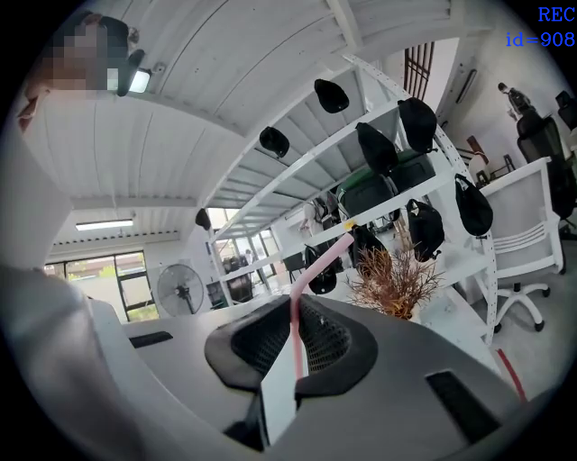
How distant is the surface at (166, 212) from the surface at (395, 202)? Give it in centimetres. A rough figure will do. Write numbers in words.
Three hundred ninety-six centimetres
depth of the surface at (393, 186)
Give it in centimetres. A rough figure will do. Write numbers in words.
Sixty-three centimetres
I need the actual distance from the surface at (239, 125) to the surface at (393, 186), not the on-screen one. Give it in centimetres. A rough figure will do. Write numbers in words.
Two hundred five centimetres
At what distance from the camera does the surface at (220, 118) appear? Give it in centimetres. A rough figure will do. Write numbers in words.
One hundred thirty-seven centimetres
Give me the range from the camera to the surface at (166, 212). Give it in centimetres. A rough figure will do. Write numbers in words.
Two hundred fifty-one centimetres
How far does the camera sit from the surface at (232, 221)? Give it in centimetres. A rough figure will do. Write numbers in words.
One hundred nine centimetres
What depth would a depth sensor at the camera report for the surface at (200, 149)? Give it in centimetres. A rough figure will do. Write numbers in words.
One hundred sixty-six centimetres
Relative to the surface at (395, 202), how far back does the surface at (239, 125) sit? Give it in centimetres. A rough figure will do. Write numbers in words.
One hundred eleven centimetres
